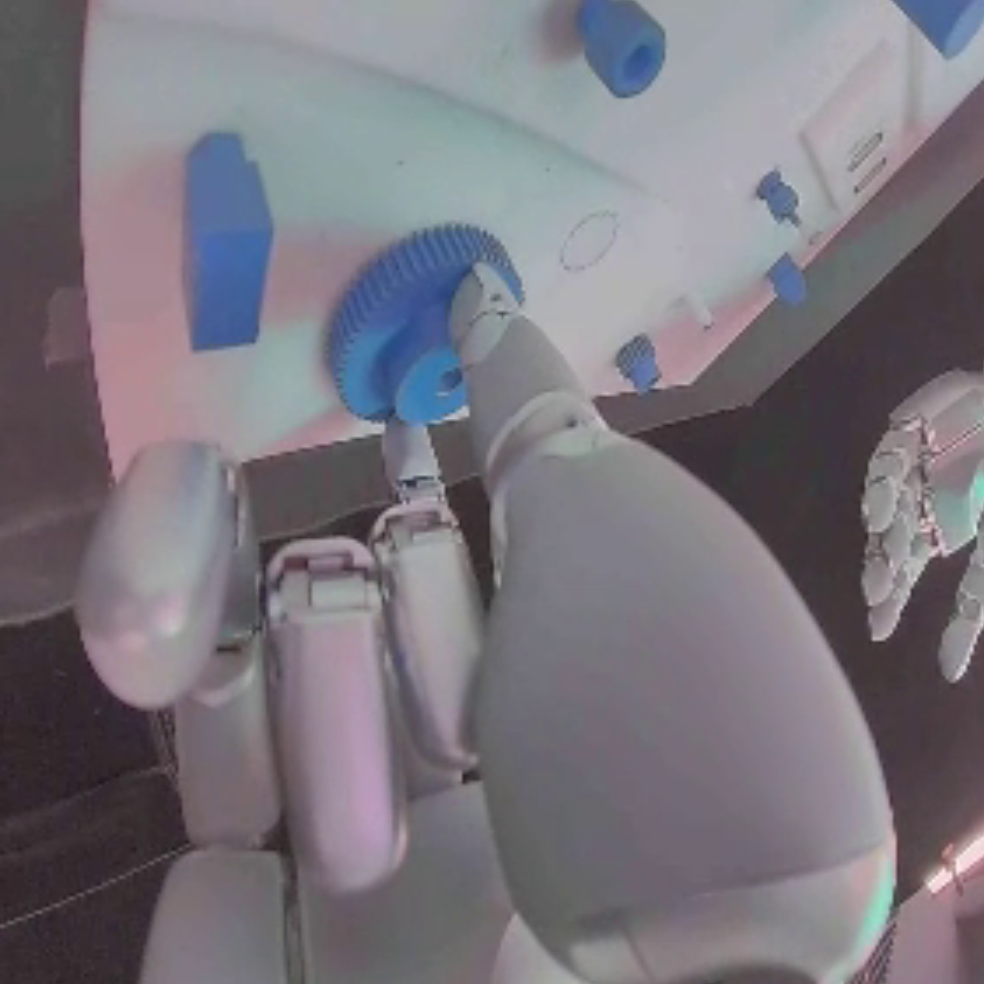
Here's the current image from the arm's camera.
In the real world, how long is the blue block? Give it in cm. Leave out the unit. 3.1
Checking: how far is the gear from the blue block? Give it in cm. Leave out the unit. 6.4
